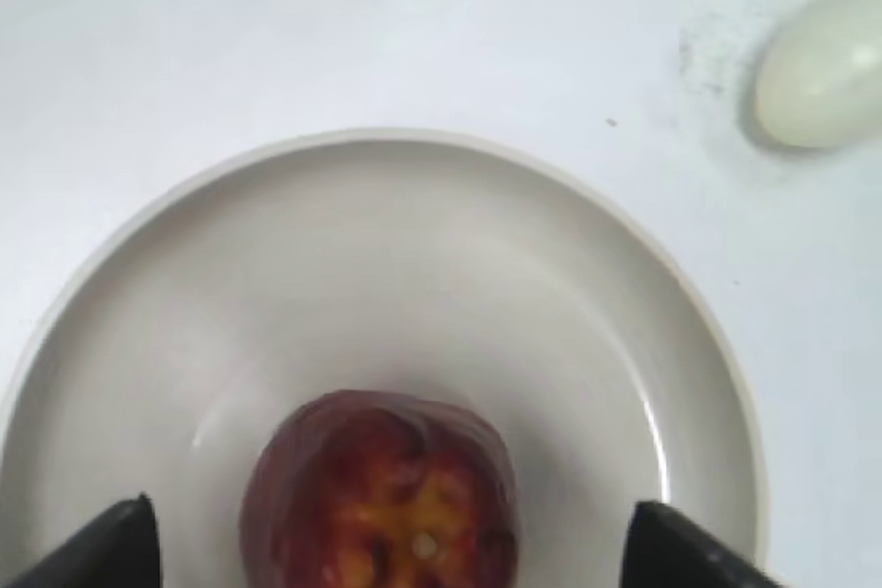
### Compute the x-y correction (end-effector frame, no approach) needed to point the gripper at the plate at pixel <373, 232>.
That's 0.3cm to the left and 1.6cm up.

